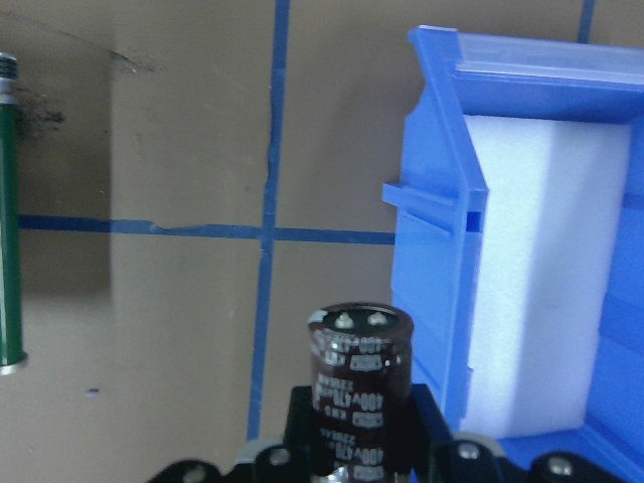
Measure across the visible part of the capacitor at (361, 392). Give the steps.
True span ≈ 2.8 cm
Opposite edges: (312, 392), (410, 392)
Span in pixels = 410 - 312 = 98 px
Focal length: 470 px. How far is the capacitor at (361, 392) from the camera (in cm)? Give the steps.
Distance from the camera = focal length × true span / span in pixels = 470 × 2.8 / 98 = 13.4 cm
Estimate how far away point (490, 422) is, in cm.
38.9
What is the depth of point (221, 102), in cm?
32.4
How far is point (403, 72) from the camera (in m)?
0.341
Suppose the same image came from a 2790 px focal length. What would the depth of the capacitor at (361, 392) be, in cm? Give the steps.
Distance from the camera = focal length × true span / span in pixels = 2790 × 2.8 / 98 = 79.7 cm
